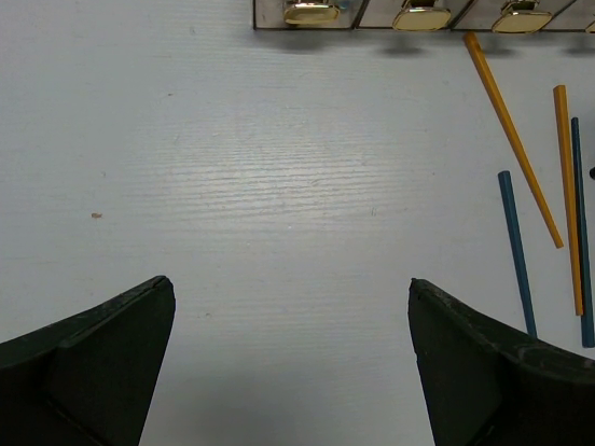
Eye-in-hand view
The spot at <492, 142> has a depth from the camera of 33.8 centimeters.
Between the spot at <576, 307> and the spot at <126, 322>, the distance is 35.0 centimeters.
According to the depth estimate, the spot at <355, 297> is 31.2 centimeters from the camera.
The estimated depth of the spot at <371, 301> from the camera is 31.3 centimeters.
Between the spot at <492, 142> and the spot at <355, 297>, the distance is 16.7 centimeters.
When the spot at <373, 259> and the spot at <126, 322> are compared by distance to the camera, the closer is the spot at <126, 322>.
